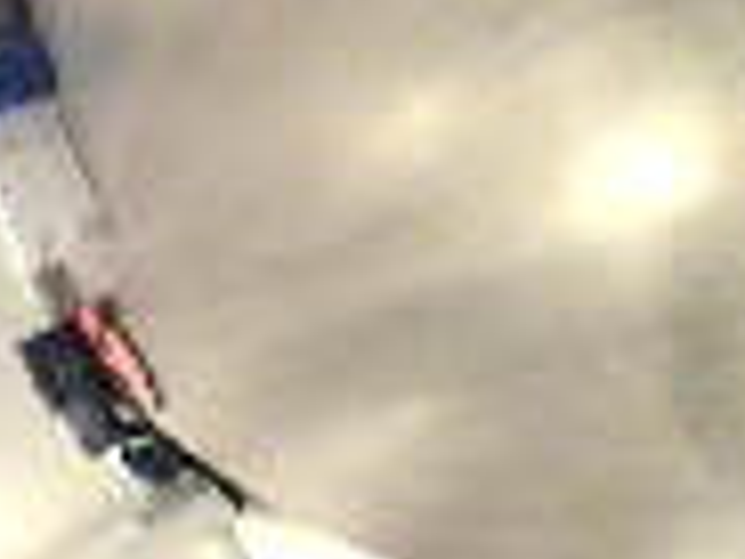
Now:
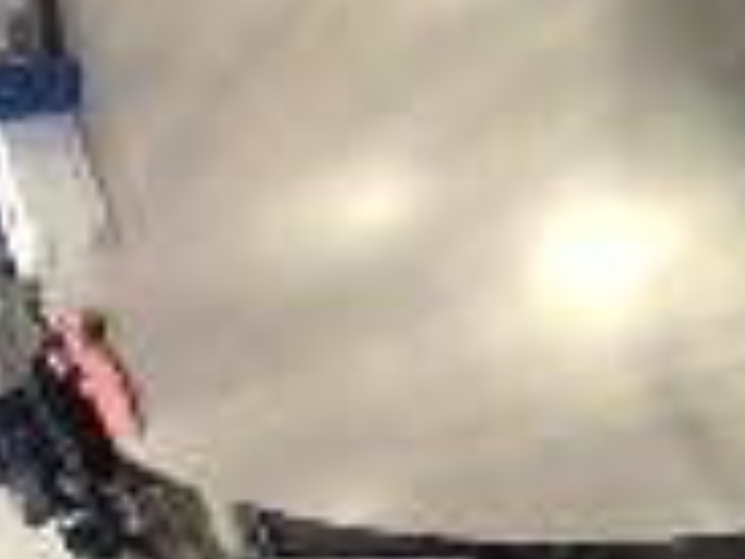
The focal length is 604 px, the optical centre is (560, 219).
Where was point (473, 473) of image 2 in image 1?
[482, 550]
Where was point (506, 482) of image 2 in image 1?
out of view
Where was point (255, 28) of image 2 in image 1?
[192, 26]
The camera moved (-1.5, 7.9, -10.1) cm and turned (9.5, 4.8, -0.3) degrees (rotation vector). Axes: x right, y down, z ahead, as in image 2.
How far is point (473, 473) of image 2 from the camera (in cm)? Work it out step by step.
Match in image 1: (482, 550)
Lens distortion: too large to triangulate
Depth by eye ~ 40.1 cm
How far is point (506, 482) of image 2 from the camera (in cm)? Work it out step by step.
Match in image 1: out of view, so can't triangulate
Depth by eye ~ 38.7 cm
